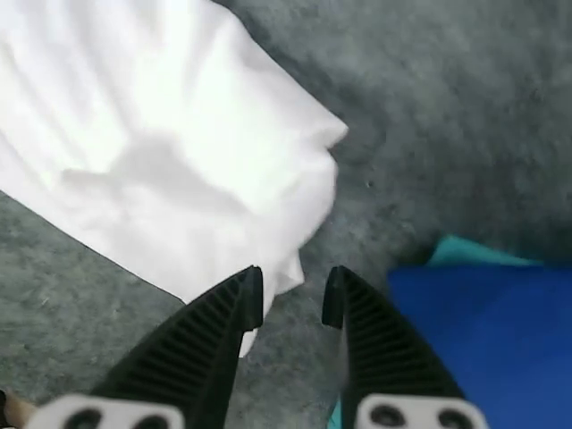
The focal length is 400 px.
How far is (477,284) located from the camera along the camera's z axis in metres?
0.174

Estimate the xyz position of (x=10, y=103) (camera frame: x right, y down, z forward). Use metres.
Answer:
(-0.119, -0.047, 0.168)

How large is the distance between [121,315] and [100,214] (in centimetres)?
5.5

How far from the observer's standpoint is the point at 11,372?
0.696 ft

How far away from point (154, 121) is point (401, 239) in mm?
130

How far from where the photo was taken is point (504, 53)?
176 mm

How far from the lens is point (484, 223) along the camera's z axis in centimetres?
20.5

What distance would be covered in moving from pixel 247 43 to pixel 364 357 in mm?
133

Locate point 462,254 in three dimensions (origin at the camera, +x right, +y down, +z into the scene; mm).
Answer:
(81, 19, 194)

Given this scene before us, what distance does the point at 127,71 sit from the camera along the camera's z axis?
16.7 centimetres

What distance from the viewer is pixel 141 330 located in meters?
0.210

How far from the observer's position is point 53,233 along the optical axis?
18.9 cm

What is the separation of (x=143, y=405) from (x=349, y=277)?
2.74 inches

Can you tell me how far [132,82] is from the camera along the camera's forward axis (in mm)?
169

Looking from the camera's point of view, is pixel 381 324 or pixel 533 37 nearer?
pixel 381 324

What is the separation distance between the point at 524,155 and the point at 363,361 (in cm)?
15.3

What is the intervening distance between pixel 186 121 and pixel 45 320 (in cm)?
12.6

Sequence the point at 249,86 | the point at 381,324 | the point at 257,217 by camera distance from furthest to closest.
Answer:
the point at 257,217 > the point at 249,86 > the point at 381,324

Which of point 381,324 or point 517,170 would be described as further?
point 517,170

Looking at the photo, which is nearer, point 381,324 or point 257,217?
point 381,324

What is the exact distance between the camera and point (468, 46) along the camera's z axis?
174mm

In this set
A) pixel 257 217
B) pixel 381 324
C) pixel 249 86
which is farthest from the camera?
pixel 257 217

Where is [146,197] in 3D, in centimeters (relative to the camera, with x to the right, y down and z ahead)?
(-6.9, -0.8, 18.7)
